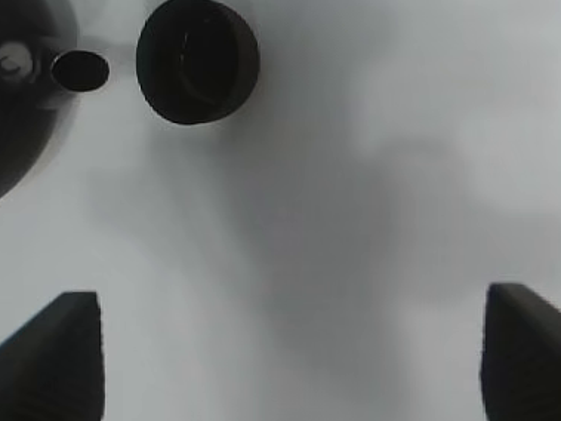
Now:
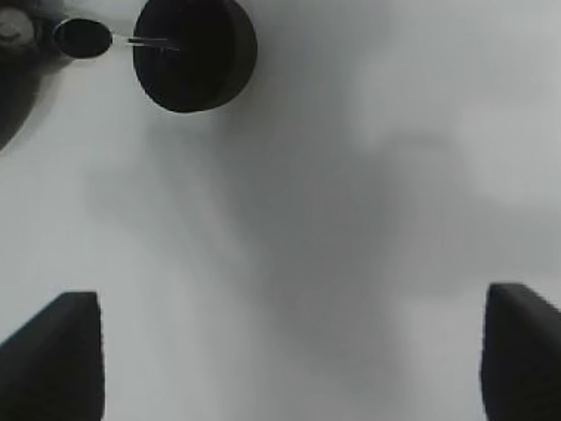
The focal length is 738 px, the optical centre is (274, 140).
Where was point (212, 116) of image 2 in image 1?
[215, 128]
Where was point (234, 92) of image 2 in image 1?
[237, 103]
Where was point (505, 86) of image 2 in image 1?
[503, 93]
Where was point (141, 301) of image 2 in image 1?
[145, 313]
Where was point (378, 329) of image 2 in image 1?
[381, 336]
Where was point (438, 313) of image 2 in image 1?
[441, 318]
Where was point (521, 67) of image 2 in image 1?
[518, 73]
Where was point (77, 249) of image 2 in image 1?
[82, 262]
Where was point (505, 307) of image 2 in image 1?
on the gripper
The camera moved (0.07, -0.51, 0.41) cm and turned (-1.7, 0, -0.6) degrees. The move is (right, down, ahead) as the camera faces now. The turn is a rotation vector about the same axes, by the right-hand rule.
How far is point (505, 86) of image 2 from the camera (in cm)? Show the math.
In image 1: (503, 93)
Lens distortion: small
Without the rotation = (503, 93) rotated by (1.7, 0, 0.6) degrees = (504, 73)
Shift in y = 73 - 86 = -13 px
Pixels from centre = 73 - 140 = -67 px
Depth = (focal length × move down - pixels from centre × move ahead) / shift = (738 × (-0.51) - (-67) × 0.41) / (-13) = (-376.38 - (-27.47)) / (-13) = -348.91 / (-13) = 26.8 cm
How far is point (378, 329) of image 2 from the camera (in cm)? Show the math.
In image 1: (381, 336)
Lens distortion: small
Without the rotation = (381, 336) rotated by (1.7, 0, 0.6) degrees = (378, 314)
Shift in y = 314 - 329 = -15 px
Pixels from centre = 314 - 140 = 174 px
Depth = (focal length × move down - pixels from centre × move ahead) / shift = (738 × (-0.51) - 174 × 0.41) / (-15) = (-376.38 - 71.34) / (-15) = -447.72 / (-15) = 29.8 cm
